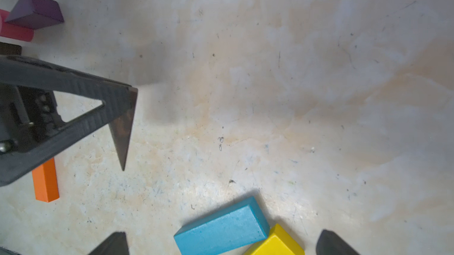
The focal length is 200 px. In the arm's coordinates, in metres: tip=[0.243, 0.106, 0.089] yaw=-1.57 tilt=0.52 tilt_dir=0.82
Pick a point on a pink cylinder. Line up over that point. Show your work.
Pink cylinder: at (5, 25)
Going straight down, the gripper lands at: (261, 176)
Gap right in the picture ≈ -0.300 m
Gap up in the picture ≈ 0.140 m
Picture right, in the arm's axes = (cos(yaw), sin(yaw)) = (cos(-1.57), sin(-1.57)) = (0.001, -1.000)
Picture up, in the arm's axes = (-sin(yaw), cos(yaw)) = (1.000, 0.001)
Move = gap right × picture right + gap up × picture up = -0.300 × (0.001, -1.000) + 0.140 × (1.000, 0.001) = (0.140, 0.300) m
Goal = tip + move = (0.243, 0.106) + (0.140, 0.300) = (0.383, 0.406) m
Length of the move = √(0.140² + 0.300²) = 0.331 m
Lined up before the move (within 0.02 m)? 0.331 ≥ 0.02, so no
